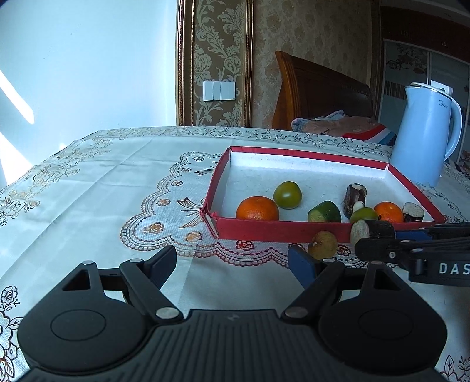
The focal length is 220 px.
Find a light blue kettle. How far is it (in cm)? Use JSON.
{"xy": [413, 147], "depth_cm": 37.0}
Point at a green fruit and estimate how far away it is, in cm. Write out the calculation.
Location: (288, 194)
Edges: (280, 184), (295, 207)
Size in pixels = √((295 − 280)² + (207 − 184)²) = 27 px
Physical size ≈ 3.4 cm
Depth = focal length × physical size ÷ size in pixels = 220 × 3.4 ÷ 27 = 27.7 cm
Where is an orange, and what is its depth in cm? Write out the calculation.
Location: (255, 207)
Edges: (238, 207), (278, 208)
Size in pixels = √((278 − 238)² + (208 − 207)²) = 40 px
Physical size ≈ 4.1 cm
Depth = focal length × physical size ÷ size in pixels = 220 × 4.1 ÷ 40 = 22.5 cm
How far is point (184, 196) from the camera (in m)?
0.294
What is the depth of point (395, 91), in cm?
249.9
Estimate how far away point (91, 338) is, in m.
0.041
